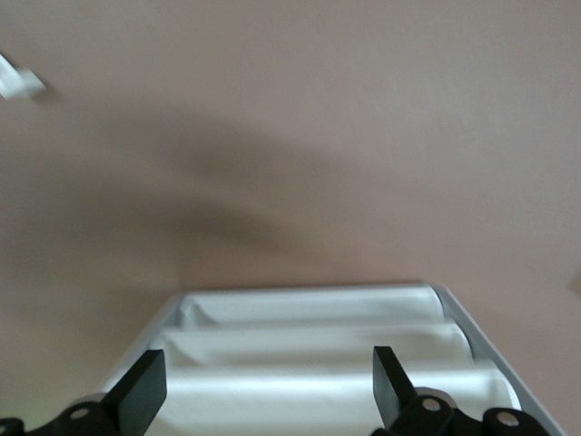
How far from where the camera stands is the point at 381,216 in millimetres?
346

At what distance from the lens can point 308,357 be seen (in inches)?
11.45

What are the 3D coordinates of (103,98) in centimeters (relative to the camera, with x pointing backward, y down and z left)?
(-32.8, -11.6, 17.9)

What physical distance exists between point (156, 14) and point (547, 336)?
50.1 cm

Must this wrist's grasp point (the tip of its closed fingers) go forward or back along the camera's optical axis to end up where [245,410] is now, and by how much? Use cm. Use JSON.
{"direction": "forward", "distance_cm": 6.6}

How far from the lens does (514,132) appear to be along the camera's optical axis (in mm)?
316

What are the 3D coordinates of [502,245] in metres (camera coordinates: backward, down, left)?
(-0.347, 0.024, -0.208)

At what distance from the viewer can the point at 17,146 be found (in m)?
0.34

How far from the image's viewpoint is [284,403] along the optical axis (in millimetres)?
227

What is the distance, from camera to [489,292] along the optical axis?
0.36 m

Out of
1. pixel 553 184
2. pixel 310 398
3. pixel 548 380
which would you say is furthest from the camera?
pixel 548 380

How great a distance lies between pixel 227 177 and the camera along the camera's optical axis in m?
0.34

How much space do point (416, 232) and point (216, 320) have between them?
0.22 m

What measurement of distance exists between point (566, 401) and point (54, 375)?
23.65 inches

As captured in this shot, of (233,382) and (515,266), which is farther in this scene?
(515,266)

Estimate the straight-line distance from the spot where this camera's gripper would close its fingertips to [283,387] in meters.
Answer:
0.08

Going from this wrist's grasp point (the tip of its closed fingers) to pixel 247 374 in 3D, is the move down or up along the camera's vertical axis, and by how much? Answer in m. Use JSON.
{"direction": "down", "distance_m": 0.040}

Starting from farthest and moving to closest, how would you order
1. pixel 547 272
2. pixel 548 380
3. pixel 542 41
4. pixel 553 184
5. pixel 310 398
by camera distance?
pixel 548 380 → pixel 547 272 → pixel 553 184 → pixel 542 41 → pixel 310 398

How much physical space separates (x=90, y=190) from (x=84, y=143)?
0.05 m

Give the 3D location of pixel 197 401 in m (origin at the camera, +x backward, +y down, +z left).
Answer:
(-0.236, 0.122, 0.065)

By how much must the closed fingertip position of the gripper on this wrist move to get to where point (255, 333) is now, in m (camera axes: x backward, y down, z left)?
(-0.140, 0.035, 0.022)

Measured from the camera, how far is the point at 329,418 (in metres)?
0.23

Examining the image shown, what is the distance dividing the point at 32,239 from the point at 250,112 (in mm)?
272

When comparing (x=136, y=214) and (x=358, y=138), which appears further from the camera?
(x=136, y=214)

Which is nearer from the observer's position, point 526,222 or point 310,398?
point 310,398

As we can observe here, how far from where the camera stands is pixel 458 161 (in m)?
0.33

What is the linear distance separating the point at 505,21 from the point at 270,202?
25.5cm
